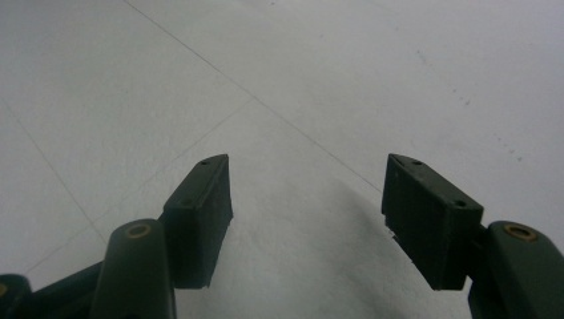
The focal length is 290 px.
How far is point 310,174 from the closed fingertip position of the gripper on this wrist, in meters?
0.018

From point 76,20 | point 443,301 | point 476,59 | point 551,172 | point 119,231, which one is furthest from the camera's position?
point 76,20

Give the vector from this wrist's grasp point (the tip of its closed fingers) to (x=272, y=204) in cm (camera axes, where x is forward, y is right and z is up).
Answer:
(1.1, -1.3, -1.3)

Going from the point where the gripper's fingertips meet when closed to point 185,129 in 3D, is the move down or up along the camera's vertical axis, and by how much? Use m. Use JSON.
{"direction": "up", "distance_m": 0.021}

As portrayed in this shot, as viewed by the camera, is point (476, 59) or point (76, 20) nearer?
point (476, 59)

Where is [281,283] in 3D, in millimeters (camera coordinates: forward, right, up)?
(107, 0, -46)

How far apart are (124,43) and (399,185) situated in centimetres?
17.6

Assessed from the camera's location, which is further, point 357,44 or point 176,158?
point 357,44

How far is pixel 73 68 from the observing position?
0.165m

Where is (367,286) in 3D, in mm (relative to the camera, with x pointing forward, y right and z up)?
(107, 32, -47)

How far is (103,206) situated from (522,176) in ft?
0.606

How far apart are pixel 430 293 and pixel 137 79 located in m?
0.173

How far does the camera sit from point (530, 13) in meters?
0.182

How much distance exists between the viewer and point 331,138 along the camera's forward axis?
139 mm

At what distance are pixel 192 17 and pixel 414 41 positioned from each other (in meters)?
0.139

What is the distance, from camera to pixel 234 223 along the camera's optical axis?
0.119m

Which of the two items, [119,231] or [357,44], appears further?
[357,44]

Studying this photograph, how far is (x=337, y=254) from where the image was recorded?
4.43 inches

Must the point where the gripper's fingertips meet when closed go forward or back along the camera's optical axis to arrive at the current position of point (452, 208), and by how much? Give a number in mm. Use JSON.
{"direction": "back", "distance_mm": 47}

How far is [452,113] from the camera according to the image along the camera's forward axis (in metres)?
0.146

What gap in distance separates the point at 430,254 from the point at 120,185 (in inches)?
4.85

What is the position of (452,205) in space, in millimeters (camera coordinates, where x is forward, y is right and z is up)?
(66, 39, -11)

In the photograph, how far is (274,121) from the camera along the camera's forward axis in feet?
0.475

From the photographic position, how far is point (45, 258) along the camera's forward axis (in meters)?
0.113

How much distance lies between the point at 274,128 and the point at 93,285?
3.90 inches

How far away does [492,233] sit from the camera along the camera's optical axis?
6.2 centimetres

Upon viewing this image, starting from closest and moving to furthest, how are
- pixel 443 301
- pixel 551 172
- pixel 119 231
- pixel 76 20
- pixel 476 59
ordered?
pixel 119 231 < pixel 443 301 < pixel 551 172 < pixel 476 59 < pixel 76 20
